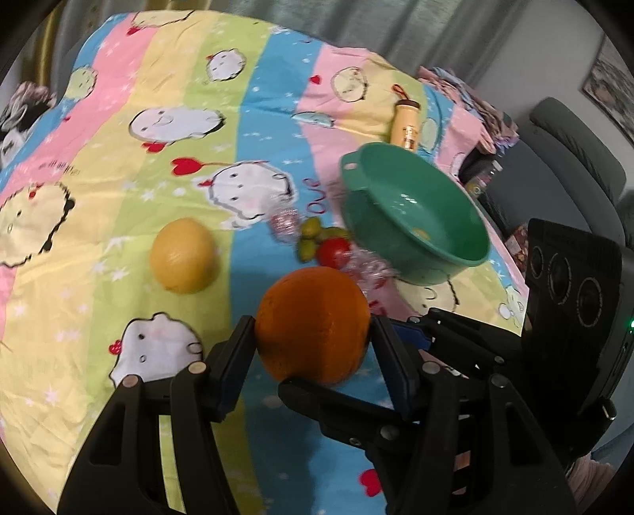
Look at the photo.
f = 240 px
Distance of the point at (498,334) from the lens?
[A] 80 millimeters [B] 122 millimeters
B
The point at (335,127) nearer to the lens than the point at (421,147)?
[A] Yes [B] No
A
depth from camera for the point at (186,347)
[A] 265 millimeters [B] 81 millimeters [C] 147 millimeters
C
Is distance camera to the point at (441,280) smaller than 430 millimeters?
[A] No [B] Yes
B
